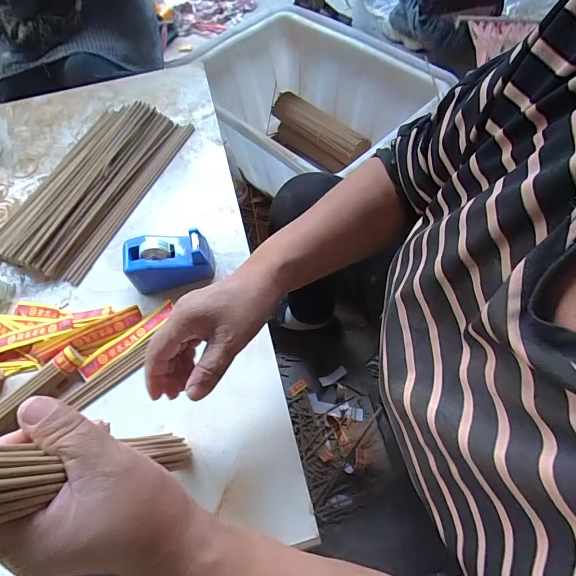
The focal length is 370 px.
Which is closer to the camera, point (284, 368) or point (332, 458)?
point (332, 458)

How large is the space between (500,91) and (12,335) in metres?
0.531

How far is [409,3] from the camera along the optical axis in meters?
1.204

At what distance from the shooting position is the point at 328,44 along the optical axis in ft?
3.159

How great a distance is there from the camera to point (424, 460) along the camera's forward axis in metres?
0.247

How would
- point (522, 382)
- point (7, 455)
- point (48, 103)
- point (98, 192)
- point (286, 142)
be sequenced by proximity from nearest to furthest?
point (7, 455)
point (522, 382)
point (98, 192)
point (48, 103)
point (286, 142)

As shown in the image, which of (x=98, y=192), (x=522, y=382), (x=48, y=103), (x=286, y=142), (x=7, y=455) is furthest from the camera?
(x=286, y=142)

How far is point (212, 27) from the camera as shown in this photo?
4.907ft

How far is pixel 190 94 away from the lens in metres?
0.663

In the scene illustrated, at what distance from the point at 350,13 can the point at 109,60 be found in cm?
112.5

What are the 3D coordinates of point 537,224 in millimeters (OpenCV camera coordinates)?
(130, -33, 193)

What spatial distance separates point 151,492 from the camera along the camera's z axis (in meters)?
0.180

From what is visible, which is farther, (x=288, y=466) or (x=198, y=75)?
(x=198, y=75)

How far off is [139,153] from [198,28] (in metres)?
1.252

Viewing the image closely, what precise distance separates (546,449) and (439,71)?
2.886 ft

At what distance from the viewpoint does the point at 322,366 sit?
830 millimetres

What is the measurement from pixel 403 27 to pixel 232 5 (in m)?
0.725

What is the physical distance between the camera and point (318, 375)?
0.826 meters

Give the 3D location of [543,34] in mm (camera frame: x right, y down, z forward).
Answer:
(138, -137, 200)

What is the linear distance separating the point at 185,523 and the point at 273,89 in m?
1.153

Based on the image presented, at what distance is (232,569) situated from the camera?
194 mm

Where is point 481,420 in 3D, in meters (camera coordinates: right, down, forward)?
(0.109, 0.074, 0.208)
